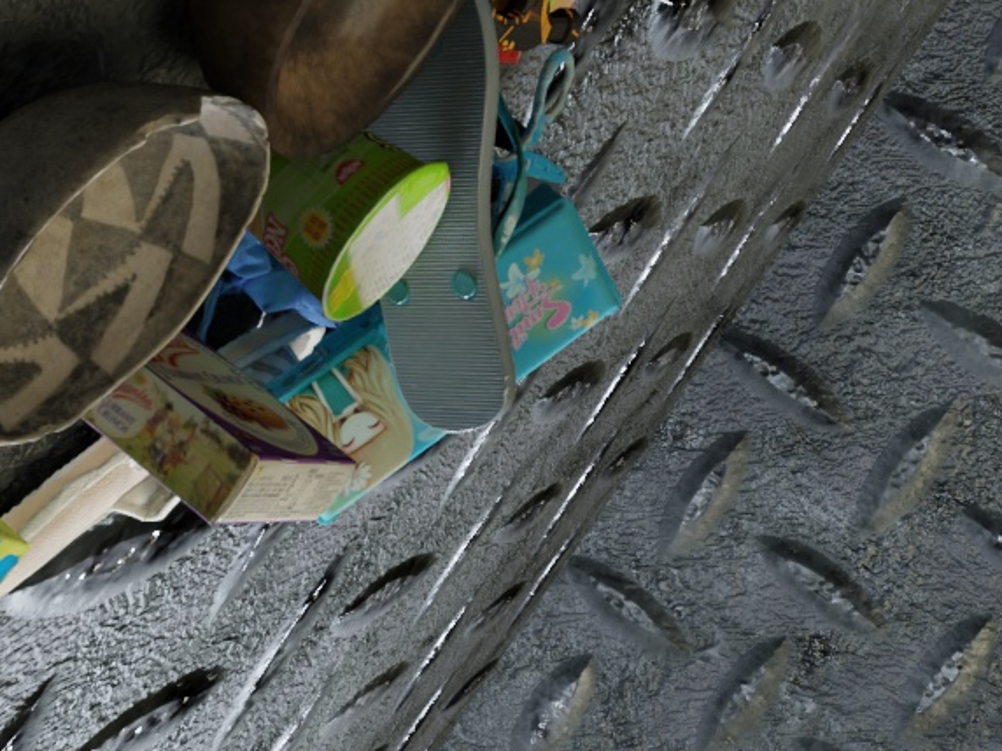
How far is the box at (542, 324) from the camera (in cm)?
97.8
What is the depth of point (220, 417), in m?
0.799
